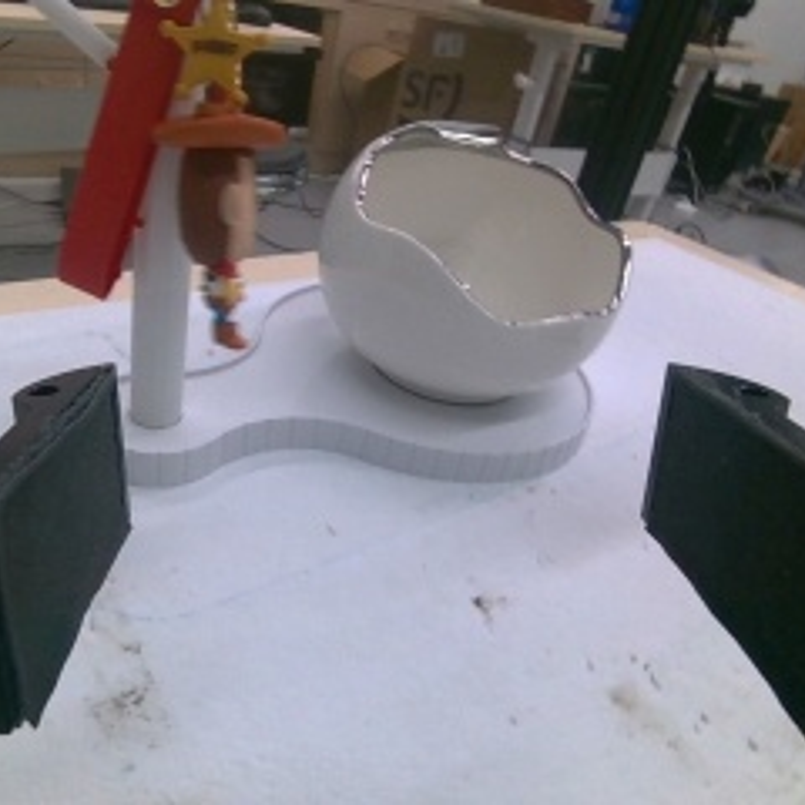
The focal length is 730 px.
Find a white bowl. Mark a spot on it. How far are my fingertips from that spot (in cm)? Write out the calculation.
Where the fingertips would meet: at (384, 450), depth ≈ 11.4 cm
White bowl: at (477, 266), depth ≈ 37.4 cm
Forward = object depth − fingertip depth = 37.4 − 11.4 = 26.0 cm
Right of the fingertips ≈ 7.0 cm
Down from the fingertips ≈ -7.7 cm
Distance = √(forward² + right² + down²) = √(26.0² + 7.0² + (-7.7)²) = 28.0 cm
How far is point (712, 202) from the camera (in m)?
3.61
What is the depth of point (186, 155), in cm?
21.3
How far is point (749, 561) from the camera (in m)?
0.08
